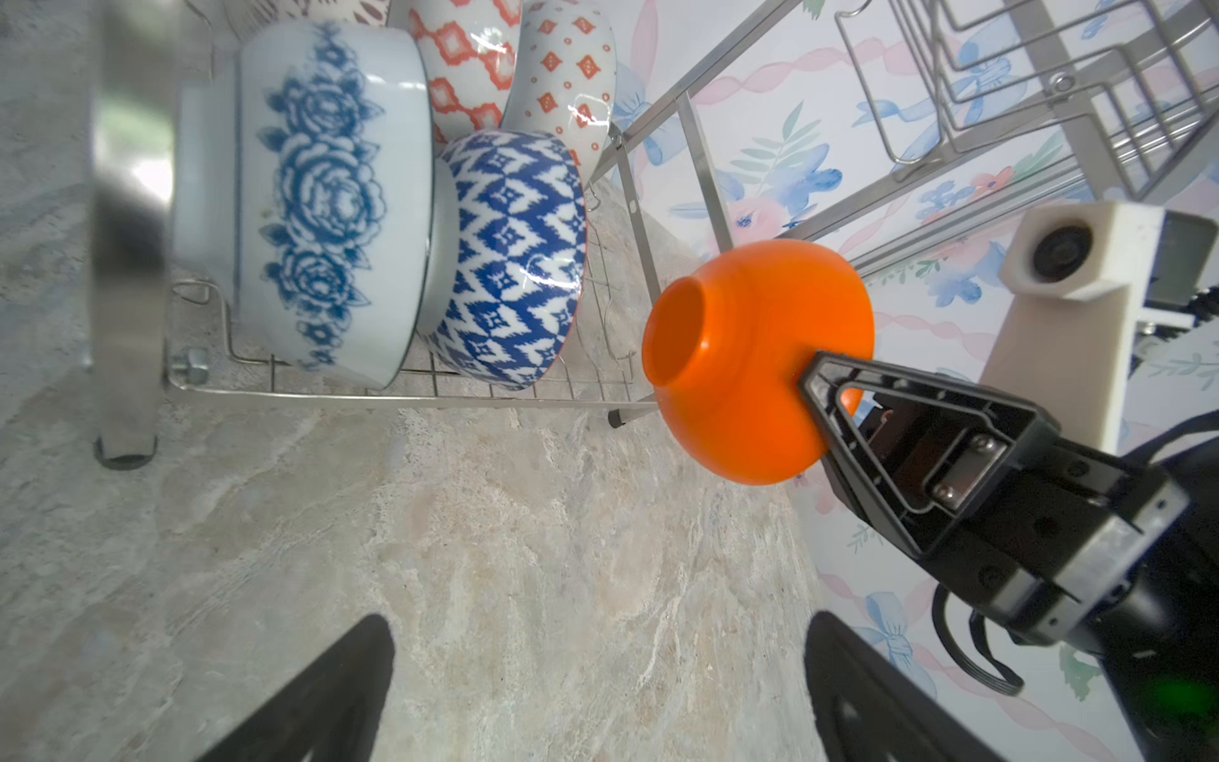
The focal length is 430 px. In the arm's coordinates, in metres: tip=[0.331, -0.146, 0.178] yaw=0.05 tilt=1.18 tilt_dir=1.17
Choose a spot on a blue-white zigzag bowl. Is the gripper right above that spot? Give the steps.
Blue-white zigzag bowl: pixel (509, 258)
Spot straight below the gripper: (328, 646)
Gap right in the image ~ -0.014 m, after correcting for the viewing angle (in raw pixels, the point is right of the landing spot)
Gap up in the image ~ 0.119 m
Image right, in the arm's axes = (cos(yaw), sin(yaw)) = (cos(0.05), sin(0.05)) = (0.999, 0.050)
Image up, in the arm's axes = (-sin(yaw), cos(yaw)) = (-0.050, 0.999)
Move = gap right * image right + gap up * image up = -0.014 * (0.999, 0.050) + 0.119 * (-0.050, 0.999) = (-0.020, 0.118) m
Target = tip + move = (0.331, -0.146) + (-0.020, 0.118) = (0.311, -0.028) m
Distance to move = sqrt((-0.020)**2 + 0.118**2) = 0.120 m
Lined up (within 0.02 m)? 0.120 >= 0.02, so no
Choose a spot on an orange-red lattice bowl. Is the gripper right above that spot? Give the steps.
Orange-red lattice bowl: pixel (461, 58)
Spot straight below the gripper: (328, 646)
Gap right in the image ~ -0.046 m, after correcting for the viewing angle (in raw pixels, the point is right of the landing spot)
Gap up in the image ~ 0.218 m
Image right, in the arm's axes = (cos(yaw), sin(yaw)) = (cos(0.05), sin(0.05)) = (0.999, 0.050)
Image up, in the arm's axes = (-sin(yaw), cos(yaw)) = (-0.050, 0.999)
Move = gap right * image right + gap up * image up = -0.046 * (0.999, 0.050) + 0.218 * (-0.050, 0.999) = (-0.057, 0.215) m
Target = tip + move = (0.331, -0.146) + (-0.057, 0.215) = (0.274, 0.069) m
Distance to move = sqrt((-0.057)**2 + 0.215**2) = 0.222 m
Lined up (within 0.02 m)? 0.222 >= 0.02, so no
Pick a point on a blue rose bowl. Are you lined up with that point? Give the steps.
Blue rose bowl: pixel (315, 198)
Spot straight below the gripper: (328, 646)
Gap right in the image ~ -0.073 m
Gap up in the image ~ 0.093 m
Image right, in the arm's axes = (cos(yaw), sin(yaw)) = (cos(0.05), sin(0.05)) = (0.999, 0.050)
Image up, in the arm's axes = (-sin(yaw), cos(yaw)) = (-0.050, 0.999)
Move = gap right * image right + gap up * image up = -0.073 * (0.999, 0.050) + 0.093 * (-0.050, 0.999) = (-0.078, 0.089) m
Target = tip + move = (0.331, -0.146) + (-0.078, 0.089) = (0.253, -0.057) m
Distance to move = sqrt((-0.078)**2 + 0.089**2) = 0.118 m
Lined up (within 0.02 m)? 0.118 >= 0.02, so no
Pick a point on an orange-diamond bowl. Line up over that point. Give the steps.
Orange-diamond bowl: pixel (566, 71)
Spot straight below the gripper: (328, 646)
Gap right in the image ~ 0.002 m
Gap up in the image ~ 0.255 m
Image right, in the arm's axes = (cos(yaw), sin(yaw)) = (cos(0.05), sin(0.05)) = (0.999, 0.050)
Image up, in the arm's axes = (-sin(yaw), cos(yaw)) = (-0.050, 0.999)
Move = gap right * image right + gap up * image up = 0.002 * (0.999, 0.050) + 0.255 * (-0.050, 0.999) = (-0.011, 0.255) m
Target = tip + move = (0.331, -0.146) + (-0.011, 0.255) = (0.320, 0.109) m
Distance to move = sqrt((-0.011)**2 + 0.255**2) = 0.255 m
Lined up before the move (within 0.02 m)? 0.255 >= 0.02, so no
